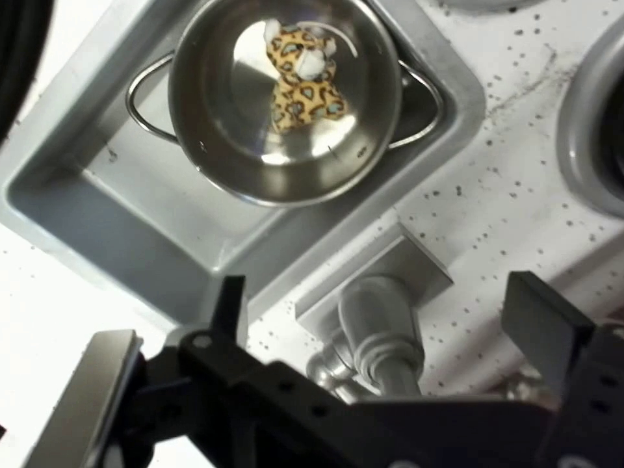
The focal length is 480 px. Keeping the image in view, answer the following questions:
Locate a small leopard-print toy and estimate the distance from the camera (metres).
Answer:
(308, 97), 0.300 metres

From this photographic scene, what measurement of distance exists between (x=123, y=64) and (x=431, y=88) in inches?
6.63

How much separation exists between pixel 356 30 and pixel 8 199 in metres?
0.22

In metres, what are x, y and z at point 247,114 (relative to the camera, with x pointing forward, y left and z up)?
(0.309, 0.042, 0.077)

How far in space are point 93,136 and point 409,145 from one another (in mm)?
205

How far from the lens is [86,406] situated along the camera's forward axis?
3.30 inches

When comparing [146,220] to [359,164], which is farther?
[146,220]

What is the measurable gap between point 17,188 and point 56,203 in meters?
0.03

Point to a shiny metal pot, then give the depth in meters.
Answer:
(285,173), 0.312 meters

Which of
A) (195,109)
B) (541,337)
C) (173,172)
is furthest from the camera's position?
(173,172)

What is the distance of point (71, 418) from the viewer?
0.08m

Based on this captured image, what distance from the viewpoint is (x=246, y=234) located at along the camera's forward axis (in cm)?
36.5

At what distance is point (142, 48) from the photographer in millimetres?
256

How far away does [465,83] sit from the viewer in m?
0.26

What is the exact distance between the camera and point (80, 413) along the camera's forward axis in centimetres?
8.2

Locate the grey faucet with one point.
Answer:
(382, 319)

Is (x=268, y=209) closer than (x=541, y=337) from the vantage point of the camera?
No

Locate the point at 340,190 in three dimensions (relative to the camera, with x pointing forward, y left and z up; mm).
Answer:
(283, -17, 26)

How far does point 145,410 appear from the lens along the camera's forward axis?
95 mm

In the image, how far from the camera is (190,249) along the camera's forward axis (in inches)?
14.78
